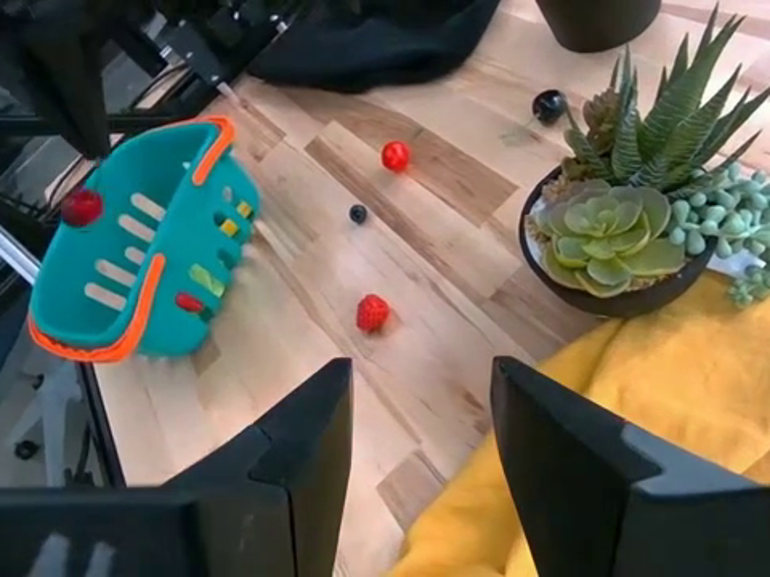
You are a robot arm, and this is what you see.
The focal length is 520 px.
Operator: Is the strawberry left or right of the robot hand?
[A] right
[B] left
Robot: [B]
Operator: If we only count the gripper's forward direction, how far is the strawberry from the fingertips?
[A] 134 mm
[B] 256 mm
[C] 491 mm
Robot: [B]
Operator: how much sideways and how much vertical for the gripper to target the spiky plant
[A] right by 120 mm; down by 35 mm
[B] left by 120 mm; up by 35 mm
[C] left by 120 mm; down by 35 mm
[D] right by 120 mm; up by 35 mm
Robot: [D]
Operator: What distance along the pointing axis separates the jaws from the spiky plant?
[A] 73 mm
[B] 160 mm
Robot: [B]
